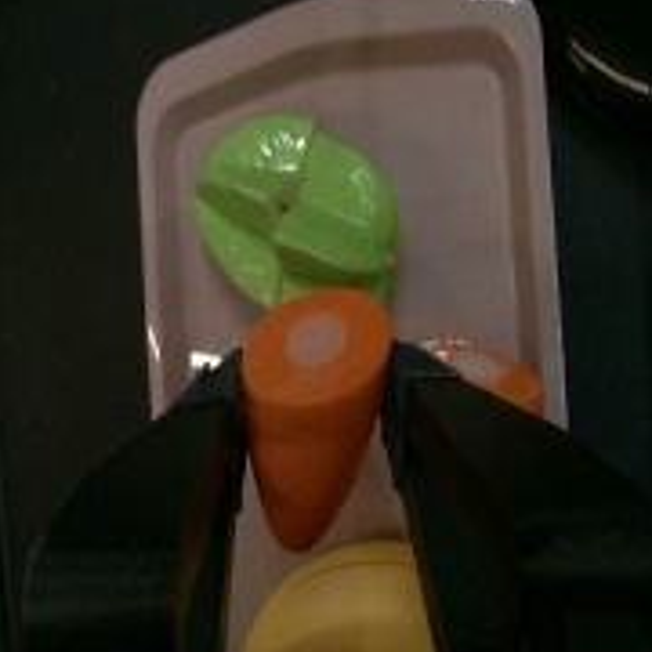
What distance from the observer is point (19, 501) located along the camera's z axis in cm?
25.5

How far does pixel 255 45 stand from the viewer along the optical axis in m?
0.189

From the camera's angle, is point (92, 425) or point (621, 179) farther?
point (92, 425)

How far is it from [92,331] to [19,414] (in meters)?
0.052

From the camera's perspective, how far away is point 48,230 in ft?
0.785

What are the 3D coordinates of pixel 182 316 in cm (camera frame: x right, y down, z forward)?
(-5.6, -0.3, 21.8)

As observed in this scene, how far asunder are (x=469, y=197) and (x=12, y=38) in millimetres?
207

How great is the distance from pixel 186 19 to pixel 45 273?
0.104 metres

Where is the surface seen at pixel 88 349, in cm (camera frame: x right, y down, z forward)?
(-10.1, 0.8, 23.6)

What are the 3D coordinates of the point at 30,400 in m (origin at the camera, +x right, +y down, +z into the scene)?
(-0.133, 0.025, 0.248)

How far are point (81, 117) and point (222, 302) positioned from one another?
0.295 feet

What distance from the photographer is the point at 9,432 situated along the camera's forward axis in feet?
0.833

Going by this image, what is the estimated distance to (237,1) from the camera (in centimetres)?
20.5

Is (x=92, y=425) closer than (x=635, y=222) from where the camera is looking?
No

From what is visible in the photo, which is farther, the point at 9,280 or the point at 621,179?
the point at 9,280

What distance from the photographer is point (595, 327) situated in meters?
0.170

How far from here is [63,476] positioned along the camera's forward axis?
24.5 centimetres

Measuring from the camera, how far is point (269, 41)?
18.6 centimetres

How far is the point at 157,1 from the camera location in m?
0.218

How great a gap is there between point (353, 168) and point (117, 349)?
0.396 feet

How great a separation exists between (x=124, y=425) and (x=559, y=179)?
0.580ft
